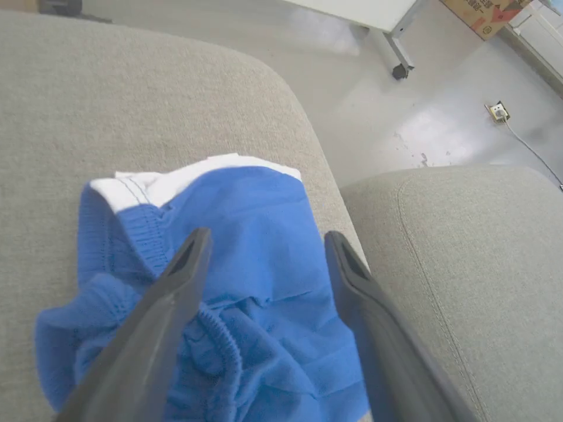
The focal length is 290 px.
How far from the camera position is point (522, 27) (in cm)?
226.9

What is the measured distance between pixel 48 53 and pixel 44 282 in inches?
6.72

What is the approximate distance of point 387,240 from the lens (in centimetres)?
36.6

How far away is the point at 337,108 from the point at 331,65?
0.206 m

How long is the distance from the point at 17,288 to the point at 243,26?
3.348 ft

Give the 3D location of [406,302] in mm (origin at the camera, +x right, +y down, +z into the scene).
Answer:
(138, 102, 334)

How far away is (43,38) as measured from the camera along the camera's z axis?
19.6 cm

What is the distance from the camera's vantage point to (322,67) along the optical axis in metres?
1.033

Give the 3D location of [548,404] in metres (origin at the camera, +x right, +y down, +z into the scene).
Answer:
(0.290, 0.210, 0.321)

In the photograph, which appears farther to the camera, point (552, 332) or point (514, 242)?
point (514, 242)

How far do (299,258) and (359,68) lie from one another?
3.834 feet

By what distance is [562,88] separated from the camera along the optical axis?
7.333 ft

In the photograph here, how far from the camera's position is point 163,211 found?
0.475 feet

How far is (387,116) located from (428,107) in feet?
0.948

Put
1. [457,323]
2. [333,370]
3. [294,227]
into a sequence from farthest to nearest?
1. [457,323]
2. [294,227]
3. [333,370]

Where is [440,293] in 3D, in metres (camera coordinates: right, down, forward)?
(0.178, 0.093, 0.339)

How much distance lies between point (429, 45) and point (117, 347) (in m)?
1.902

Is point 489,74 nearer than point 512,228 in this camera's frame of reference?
No

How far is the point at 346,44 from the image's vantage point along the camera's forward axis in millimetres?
1171

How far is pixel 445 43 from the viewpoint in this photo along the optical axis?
1.652m

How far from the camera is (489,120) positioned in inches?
57.24

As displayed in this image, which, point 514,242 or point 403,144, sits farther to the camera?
point 403,144

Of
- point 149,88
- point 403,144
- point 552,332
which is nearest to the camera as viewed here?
point 149,88
